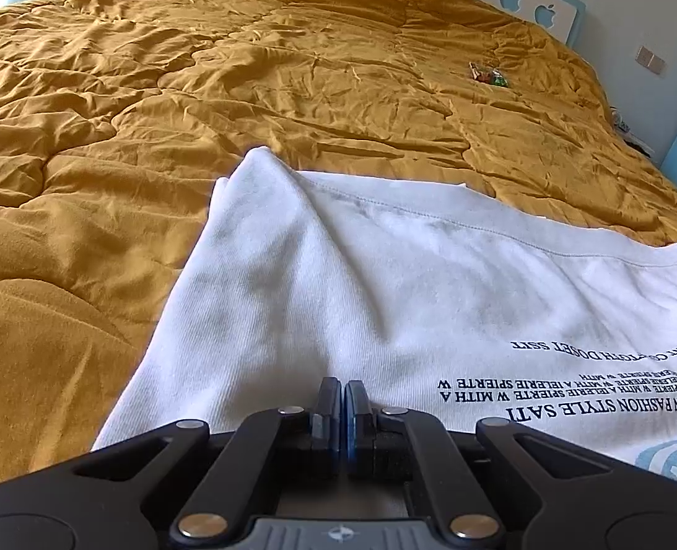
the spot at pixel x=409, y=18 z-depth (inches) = 57
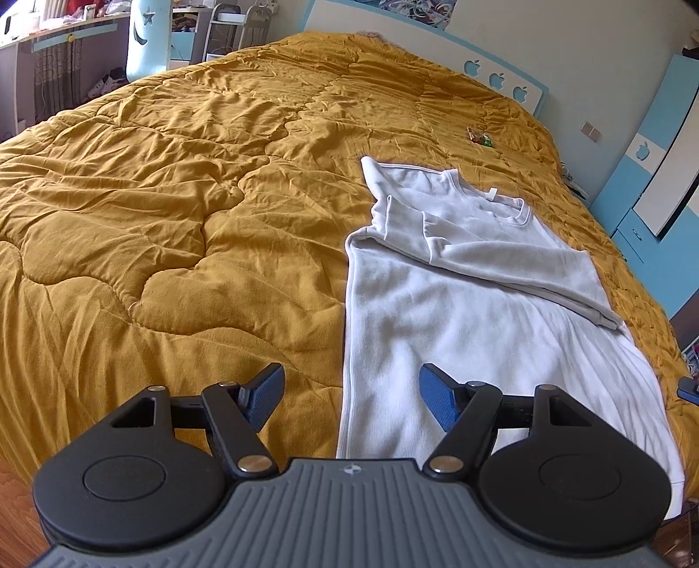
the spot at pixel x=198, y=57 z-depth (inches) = 53
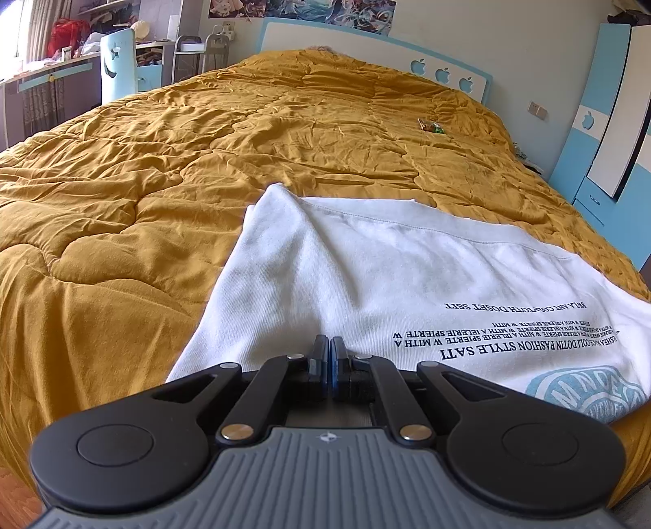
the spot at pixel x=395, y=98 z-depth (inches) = 56
